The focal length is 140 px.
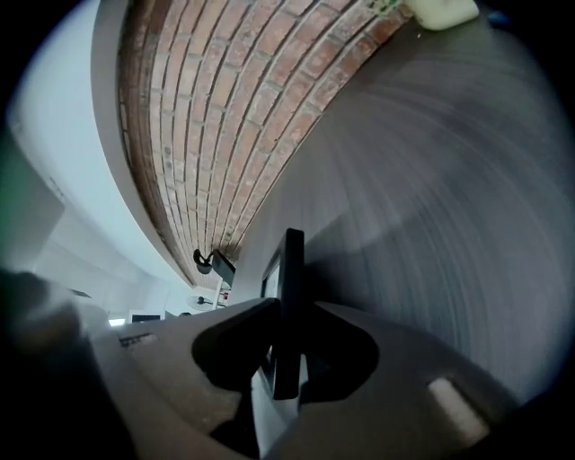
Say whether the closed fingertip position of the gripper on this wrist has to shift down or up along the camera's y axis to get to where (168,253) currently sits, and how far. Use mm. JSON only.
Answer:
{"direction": "down", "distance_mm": 216}

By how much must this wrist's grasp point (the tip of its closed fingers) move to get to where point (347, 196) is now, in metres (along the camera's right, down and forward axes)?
(0.069, -0.088, 0.027)

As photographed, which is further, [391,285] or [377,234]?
[377,234]

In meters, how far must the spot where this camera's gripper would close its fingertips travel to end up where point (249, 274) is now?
0.302

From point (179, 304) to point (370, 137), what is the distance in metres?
4.698

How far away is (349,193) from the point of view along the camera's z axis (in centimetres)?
13.1

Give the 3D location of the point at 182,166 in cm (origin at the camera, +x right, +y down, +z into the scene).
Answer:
(-42.9, -25.7, 43.9)

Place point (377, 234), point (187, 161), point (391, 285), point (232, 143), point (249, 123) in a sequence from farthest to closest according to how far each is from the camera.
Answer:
point (187, 161), point (232, 143), point (249, 123), point (377, 234), point (391, 285)

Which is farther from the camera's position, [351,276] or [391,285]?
[351,276]

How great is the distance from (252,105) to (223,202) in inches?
17.31

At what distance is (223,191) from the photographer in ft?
1.802

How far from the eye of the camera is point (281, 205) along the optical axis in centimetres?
32.6

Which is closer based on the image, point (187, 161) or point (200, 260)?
point (187, 161)

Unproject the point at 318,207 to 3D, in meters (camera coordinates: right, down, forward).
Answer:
(0.041, -0.031, 0.178)

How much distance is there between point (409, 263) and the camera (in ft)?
0.209

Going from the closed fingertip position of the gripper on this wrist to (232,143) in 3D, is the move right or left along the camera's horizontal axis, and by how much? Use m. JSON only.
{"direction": "left", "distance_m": 0.173}

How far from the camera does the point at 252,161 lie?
0.429 metres

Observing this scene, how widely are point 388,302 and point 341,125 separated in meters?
0.253

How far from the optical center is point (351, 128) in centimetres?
15.8

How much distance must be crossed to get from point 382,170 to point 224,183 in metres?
0.557

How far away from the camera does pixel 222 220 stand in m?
0.723

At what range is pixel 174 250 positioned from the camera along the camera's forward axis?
1228 mm

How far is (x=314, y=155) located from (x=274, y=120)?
0.632ft

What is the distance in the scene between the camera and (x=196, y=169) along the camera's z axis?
0.453 m

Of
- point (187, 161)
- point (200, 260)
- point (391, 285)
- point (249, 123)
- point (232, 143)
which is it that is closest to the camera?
point (391, 285)

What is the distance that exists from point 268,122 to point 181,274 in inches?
106.64

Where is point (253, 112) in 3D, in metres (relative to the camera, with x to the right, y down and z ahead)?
(-0.095, -0.324, 0.299)
